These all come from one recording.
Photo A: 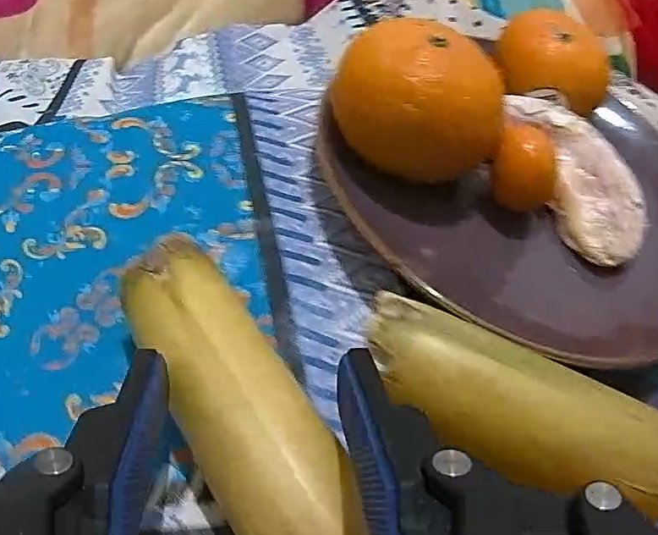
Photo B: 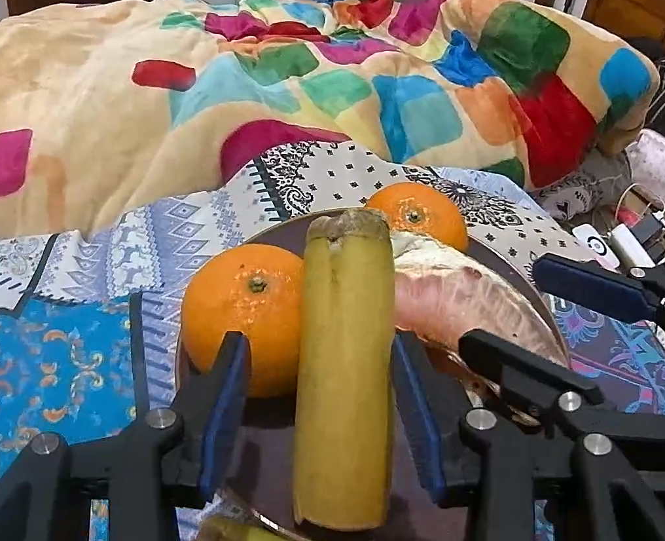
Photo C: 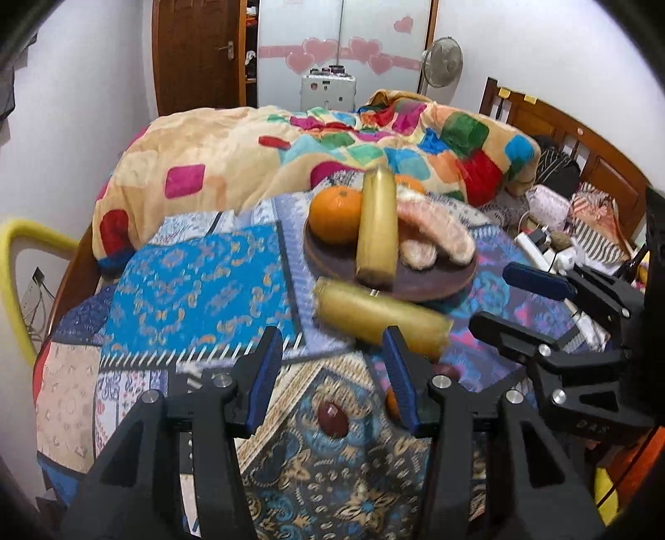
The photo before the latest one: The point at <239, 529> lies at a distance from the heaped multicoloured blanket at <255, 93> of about 15.4 in.
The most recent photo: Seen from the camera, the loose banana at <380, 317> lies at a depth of 7.1 in.
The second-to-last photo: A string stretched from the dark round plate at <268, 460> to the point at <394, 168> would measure 10.1 in.
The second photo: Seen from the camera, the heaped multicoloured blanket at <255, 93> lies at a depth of 15.4 in.
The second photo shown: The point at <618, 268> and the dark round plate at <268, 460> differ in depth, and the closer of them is the dark round plate at <268, 460>.
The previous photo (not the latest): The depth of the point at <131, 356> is 7.4 in.
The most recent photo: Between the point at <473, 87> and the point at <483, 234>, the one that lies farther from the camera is the point at <473, 87>.
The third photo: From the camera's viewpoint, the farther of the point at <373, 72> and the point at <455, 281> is the point at <373, 72>.
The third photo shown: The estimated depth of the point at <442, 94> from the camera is 60.9 in.
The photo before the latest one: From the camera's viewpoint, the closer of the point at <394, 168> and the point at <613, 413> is the point at <613, 413>.
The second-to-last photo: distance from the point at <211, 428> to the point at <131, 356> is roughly 5.3 in
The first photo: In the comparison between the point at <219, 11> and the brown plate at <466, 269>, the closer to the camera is the brown plate at <466, 269>.
